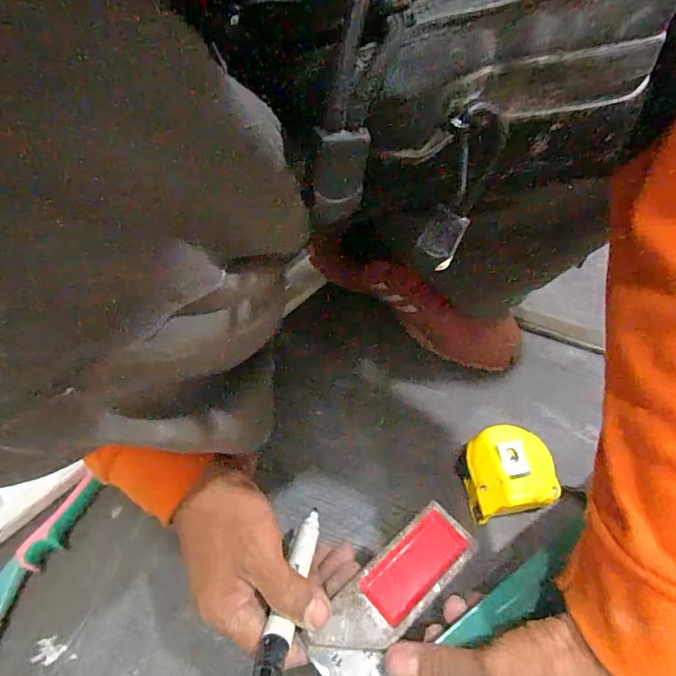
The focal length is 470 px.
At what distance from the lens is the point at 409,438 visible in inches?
19.37

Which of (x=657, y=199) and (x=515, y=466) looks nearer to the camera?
(x=657, y=199)

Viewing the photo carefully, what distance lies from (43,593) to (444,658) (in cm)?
33.8

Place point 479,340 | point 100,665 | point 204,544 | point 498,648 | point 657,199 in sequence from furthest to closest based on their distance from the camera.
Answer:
point 479,340
point 100,665
point 204,544
point 498,648
point 657,199

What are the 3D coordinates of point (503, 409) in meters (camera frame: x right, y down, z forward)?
(0.181, 0.079, 0.514)

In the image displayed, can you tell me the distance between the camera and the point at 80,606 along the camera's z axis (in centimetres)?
39.0

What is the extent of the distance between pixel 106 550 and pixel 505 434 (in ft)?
1.23

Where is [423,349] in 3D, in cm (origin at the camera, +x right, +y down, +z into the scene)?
(9.8, 1.3, 54.0)

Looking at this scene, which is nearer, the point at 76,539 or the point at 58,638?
the point at 58,638

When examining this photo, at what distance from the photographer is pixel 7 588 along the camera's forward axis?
38.5cm

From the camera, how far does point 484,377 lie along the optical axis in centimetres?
53.2

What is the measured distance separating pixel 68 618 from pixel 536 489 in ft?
1.34

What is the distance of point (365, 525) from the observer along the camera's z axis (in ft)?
1.43

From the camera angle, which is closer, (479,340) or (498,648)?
(498,648)

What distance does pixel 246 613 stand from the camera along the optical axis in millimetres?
271

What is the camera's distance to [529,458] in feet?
1.40

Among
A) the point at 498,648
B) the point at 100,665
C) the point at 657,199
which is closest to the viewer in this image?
the point at 657,199

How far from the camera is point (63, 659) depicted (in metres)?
0.37

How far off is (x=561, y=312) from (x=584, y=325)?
1.30 inches

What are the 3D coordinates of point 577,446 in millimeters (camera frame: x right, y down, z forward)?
(247, 112, 484)

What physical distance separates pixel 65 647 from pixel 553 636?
36.4cm

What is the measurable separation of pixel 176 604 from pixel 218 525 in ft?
0.56

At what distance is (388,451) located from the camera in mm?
483
